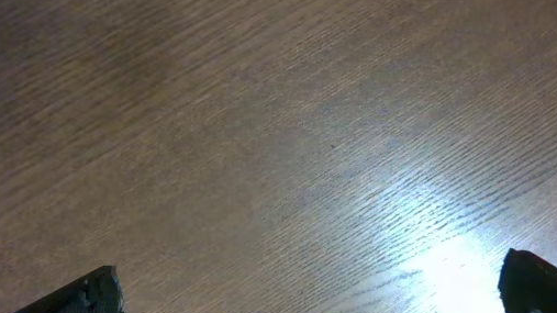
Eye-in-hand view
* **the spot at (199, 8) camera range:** 0.178 m.
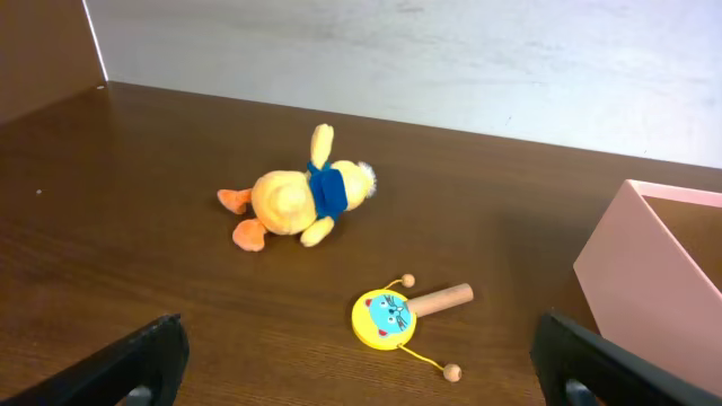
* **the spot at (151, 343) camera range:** 0.080 m.
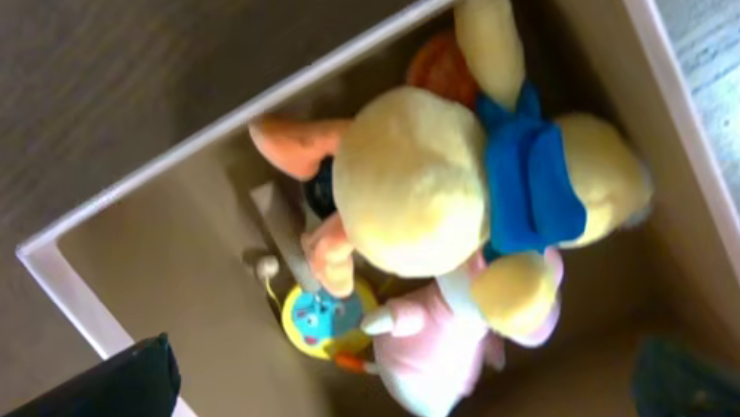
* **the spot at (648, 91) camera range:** 0.129 m.
